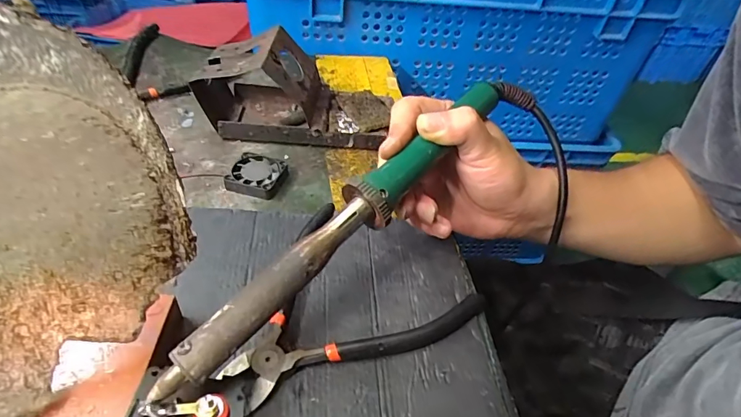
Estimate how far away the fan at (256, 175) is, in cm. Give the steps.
Edge pixels: (231, 169), (283, 182)
Actual size: about 4.4 cm
Size in pixels = sqrt((283 - 231)^2 + (182 - 169)^2) = 54 px
Focal length: about 440 px
Distance from the camera = focal length * actual size / size in pixels = 440 * 4.4 / 54 = 35.9 cm
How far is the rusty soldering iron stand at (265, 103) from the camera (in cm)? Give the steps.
Edge pixels: (256, 36), (373, 149)
Actual size: about 14.6 cm
Size in pixels = sqrt((373 - 256)^2 + (149 - 36)^2) = 163 px
Distance from the camera = focal length * actual size / size in pixels = 440 * 14.6 / 163 = 39.4 cm
